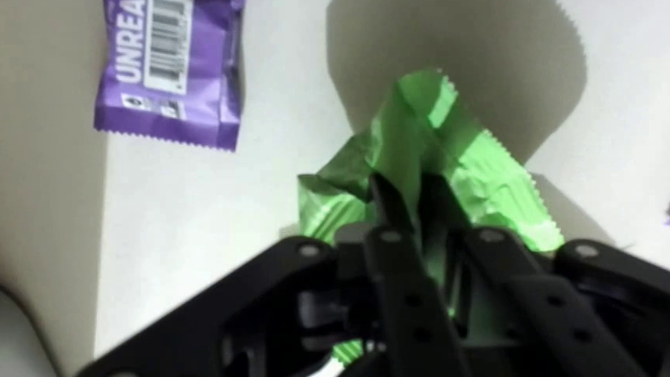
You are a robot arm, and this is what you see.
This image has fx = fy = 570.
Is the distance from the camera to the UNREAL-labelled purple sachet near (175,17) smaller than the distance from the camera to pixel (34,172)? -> Yep
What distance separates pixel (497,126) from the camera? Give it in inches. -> Somewhere near 7.9 in.
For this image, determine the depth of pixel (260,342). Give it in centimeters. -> The camera is 10.6 cm from pixel (260,342).
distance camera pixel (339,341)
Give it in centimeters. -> Approximately 12.8 cm.
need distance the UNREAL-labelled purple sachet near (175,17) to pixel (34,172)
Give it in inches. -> Just about 3.3 in.
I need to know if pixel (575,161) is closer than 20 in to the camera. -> Yep
